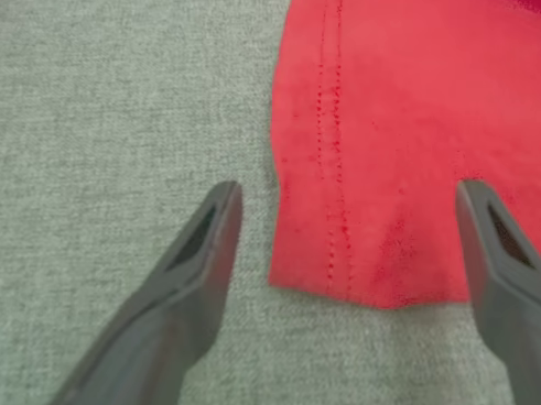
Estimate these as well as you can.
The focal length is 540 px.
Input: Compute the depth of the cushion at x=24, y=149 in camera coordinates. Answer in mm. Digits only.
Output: 141
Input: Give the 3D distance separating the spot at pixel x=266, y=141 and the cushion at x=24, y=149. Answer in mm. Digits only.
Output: 59
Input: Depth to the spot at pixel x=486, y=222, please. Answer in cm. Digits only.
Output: 8.9
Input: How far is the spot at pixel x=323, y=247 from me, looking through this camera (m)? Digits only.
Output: 0.122
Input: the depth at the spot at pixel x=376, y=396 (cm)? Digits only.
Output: 11.0
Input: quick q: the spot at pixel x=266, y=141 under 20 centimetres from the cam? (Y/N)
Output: Y
